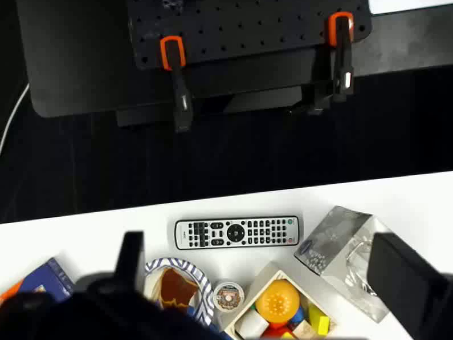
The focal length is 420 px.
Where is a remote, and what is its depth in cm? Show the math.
Pixel: (255, 231)
Opposite edges: (175, 235), (298, 230)
Size in pixels = √((298 - 175)² + (235 - 230)²) = 123 px
Actual size ≈ 20.0 cm
Distance = focal length · actual size / size in pixels = 420 · 20.0 / 123 = 68.3 cm
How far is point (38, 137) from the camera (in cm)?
141.7
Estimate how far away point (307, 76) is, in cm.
54.7
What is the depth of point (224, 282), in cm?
66.0
